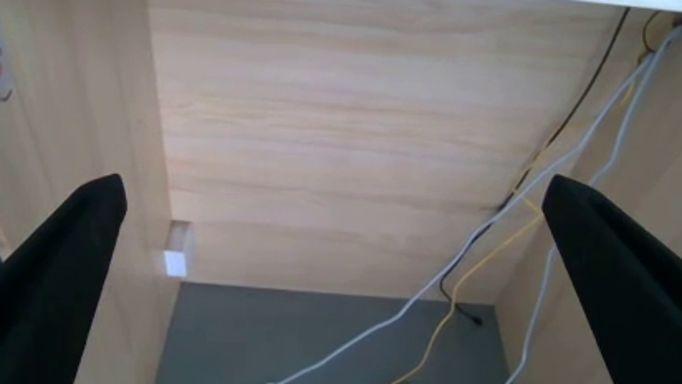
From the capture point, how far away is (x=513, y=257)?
3.837 feet

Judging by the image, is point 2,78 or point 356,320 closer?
point 2,78

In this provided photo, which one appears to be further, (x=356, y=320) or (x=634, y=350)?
(x=356, y=320)

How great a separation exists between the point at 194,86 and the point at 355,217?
401 mm

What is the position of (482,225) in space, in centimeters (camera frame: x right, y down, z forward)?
(27.6, 6.9, 110.9)

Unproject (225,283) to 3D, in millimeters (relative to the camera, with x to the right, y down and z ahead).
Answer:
(-256, 208, 1221)

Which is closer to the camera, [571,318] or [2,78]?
[2,78]

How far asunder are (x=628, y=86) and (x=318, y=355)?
73.8 cm

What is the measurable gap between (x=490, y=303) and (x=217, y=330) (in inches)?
24.11

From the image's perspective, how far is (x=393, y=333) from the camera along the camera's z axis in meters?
1.20

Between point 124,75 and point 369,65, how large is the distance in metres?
0.36

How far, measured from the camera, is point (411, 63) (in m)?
0.86

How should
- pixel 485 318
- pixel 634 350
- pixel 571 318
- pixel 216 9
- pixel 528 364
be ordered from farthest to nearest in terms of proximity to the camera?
pixel 485 318 → pixel 528 364 → pixel 571 318 → pixel 216 9 → pixel 634 350

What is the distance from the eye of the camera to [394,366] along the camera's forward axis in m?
1.15

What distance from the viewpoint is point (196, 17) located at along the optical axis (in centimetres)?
79.2

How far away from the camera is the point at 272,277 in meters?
1.20

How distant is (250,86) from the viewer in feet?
2.87

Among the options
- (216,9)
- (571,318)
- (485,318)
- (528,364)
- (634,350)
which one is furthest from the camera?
(485,318)

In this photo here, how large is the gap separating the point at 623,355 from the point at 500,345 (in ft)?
3.87

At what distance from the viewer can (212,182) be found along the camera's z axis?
1.01m

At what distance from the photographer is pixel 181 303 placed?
1.18 m

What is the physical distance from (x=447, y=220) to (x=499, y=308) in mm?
281

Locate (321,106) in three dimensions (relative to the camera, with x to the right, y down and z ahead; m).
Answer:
(-0.031, -0.136, 0.911)
